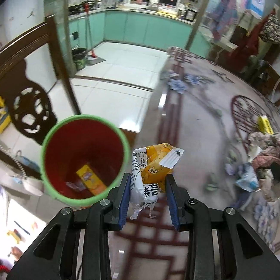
Operator: How far does the green-rimmed red bin at x=84, y=158 lie from the point of view of this shot?
Robot: ~48.9 centimeters
Operator: How far does the surface at x=177, y=201 lie from the point of view of this shot?
Robot: ~7.8 centimeters
Operator: How far does the desk at x=192, y=121 lie from the point of view of this shot?
Robot: ~29.7 centimeters
Operator: How far does the yellow packet at x=90, y=179 lie from the point of view of this shot?
Robot: ~46.2 centimeters
Operator: How far does the yellow-and-white snack wrapper at x=152, y=170 lie from the point of view of this shot?
Robot: ~11.0 centimeters
Operator: How far does the surface at x=241, y=77 lie from the point of view of this shot?
Robot: ~92.5 centimeters
Operator: Report the depth value at the surface at x=198, y=201.
Robot: ~7.4 centimeters
